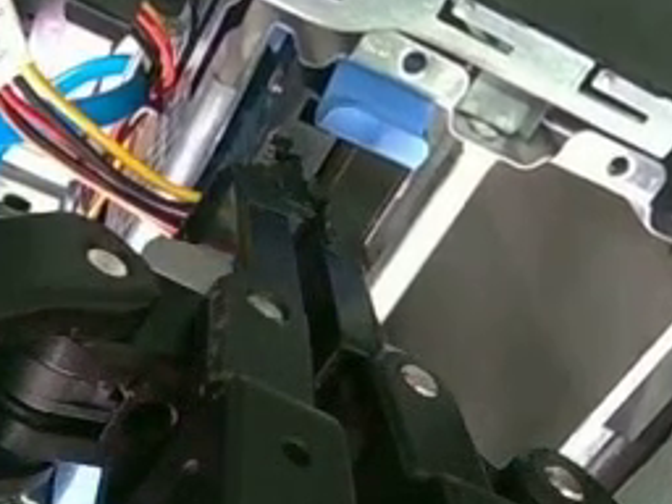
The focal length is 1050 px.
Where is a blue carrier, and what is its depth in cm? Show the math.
Location: (384, 98)
Edges: (324, 91), (428, 135)
Apparent size = √((428 - 324)² + (135 - 91)²) = 113 px
Physical size ≈ 1.6 cm
Distance from the camera = focal length · physical size / apparent size = 1050 · 1.6 / 113 = 14.9 cm
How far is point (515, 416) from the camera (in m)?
0.22
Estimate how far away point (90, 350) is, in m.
0.11
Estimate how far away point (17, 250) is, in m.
0.11
